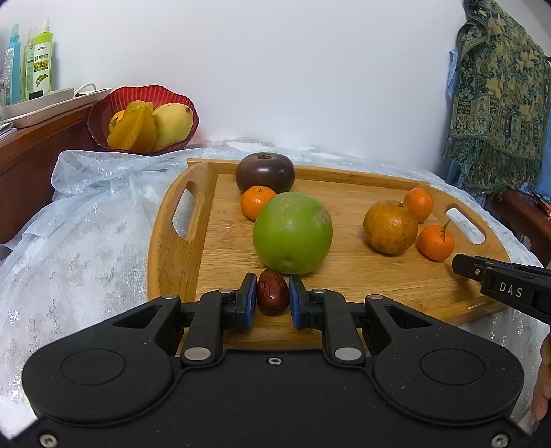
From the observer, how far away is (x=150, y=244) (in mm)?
162

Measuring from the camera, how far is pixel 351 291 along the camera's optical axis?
0.611ft

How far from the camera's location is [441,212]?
0.312 meters

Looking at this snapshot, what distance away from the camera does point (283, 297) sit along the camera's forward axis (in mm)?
138

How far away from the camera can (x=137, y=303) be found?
0.515ft

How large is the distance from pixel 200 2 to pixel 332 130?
0.468 m

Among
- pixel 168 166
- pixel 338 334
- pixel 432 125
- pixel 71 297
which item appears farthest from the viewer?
pixel 432 125

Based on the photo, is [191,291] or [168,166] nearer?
[191,291]

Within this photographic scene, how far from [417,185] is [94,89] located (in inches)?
29.10

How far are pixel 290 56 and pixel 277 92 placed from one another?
0.098 m

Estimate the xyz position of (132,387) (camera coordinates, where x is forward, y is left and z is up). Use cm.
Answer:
(4.2, 3.2, -3.8)

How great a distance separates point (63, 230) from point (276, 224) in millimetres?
234

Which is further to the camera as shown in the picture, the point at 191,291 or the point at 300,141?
the point at 300,141

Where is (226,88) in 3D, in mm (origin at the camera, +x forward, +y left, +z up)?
(542, 112, 301)

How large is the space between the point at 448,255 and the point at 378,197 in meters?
0.140

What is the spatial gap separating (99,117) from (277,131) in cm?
41.3

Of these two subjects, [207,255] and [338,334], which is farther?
[207,255]

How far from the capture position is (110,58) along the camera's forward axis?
0.442 meters

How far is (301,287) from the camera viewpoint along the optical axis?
0.393 feet

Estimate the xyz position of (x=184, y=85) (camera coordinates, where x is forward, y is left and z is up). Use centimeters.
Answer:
(52.2, 21.2, 30.9)

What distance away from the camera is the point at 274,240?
0.167 m

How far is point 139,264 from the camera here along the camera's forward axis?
0.188 m

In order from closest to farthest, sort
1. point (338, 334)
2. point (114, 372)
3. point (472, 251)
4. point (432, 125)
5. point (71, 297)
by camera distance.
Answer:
point (114, 372), point (338, 334), point (71, 297), point (472, 251), point (432, 125)
